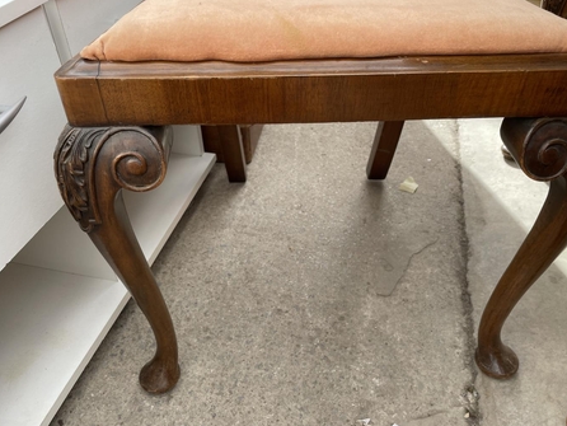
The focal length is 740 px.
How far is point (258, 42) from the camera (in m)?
0.67
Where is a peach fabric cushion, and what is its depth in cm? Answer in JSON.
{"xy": [333, 22], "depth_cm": 68.0}
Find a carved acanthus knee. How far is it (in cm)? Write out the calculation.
Location: (108, 165)
Endpoints: (59, 187), (170, 137)
Size in the image = √((170 - 59)² + (187 - 137)²) = 122 px
True size ≈ 11.7 cm
Distance = focal length × true size / size in the image = 740 × 11.7 / 122 = 71.0 cm
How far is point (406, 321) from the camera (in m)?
1.01
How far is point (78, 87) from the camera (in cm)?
68.2
